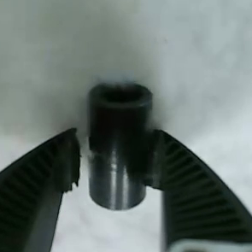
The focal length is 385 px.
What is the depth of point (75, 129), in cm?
11.9
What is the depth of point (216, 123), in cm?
12.0
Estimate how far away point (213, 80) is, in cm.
11.5
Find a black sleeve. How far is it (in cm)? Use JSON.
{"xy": [120, 163], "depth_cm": 10.9}
